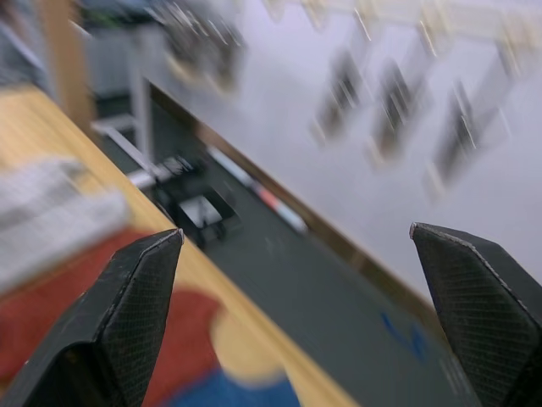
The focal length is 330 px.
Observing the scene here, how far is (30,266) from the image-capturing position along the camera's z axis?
30.5 cm

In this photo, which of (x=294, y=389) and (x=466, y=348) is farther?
(x=294, y=389)

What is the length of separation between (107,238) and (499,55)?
0.803 meters

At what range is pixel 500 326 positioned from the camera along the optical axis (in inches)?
2.60

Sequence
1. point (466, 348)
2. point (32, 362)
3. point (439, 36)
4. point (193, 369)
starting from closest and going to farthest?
point (32, 362)
point (466, 348)
point (193, 369)
point (439, 36)

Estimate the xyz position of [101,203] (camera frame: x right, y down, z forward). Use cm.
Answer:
(-19.1, 0.4, 36.9)

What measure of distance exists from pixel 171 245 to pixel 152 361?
0.031 m

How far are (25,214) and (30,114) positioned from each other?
23.5 cm

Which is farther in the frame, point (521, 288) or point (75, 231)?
point (75, 231)

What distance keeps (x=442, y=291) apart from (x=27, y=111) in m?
0.612

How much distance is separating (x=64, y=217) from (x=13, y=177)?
9.9 cm

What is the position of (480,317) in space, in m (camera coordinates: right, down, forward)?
(0.046, 0.026, 0.072)

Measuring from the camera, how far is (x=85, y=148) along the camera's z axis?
456mm

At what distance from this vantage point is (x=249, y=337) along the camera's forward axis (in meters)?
0.291

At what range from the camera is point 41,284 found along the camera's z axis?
29.3 cm

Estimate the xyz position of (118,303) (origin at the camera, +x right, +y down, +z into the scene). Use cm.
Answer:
(-3.0, 2.0, 6.4)

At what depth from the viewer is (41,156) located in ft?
1.399

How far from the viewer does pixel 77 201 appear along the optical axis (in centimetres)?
36.9

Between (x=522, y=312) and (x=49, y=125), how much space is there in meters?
0.584

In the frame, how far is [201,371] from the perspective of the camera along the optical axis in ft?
0.862

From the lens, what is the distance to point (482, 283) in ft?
0.234

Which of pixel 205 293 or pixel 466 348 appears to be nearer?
pixel 466 348

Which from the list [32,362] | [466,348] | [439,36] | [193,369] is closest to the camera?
[32,362]
